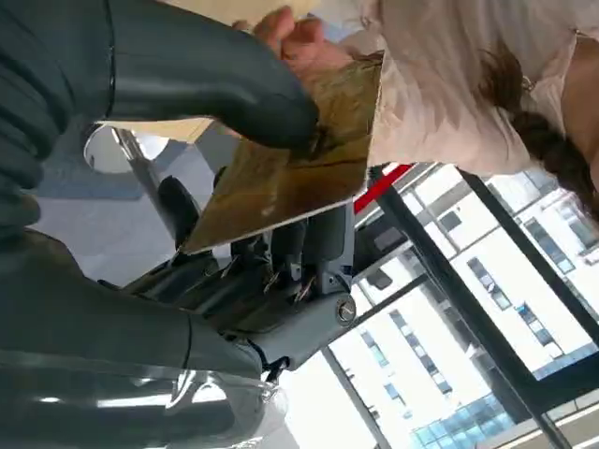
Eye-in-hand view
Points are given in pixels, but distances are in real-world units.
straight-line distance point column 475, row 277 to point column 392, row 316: 0.80 metres
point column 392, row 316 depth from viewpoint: 3.61 metres
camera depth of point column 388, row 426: 3.56 metres
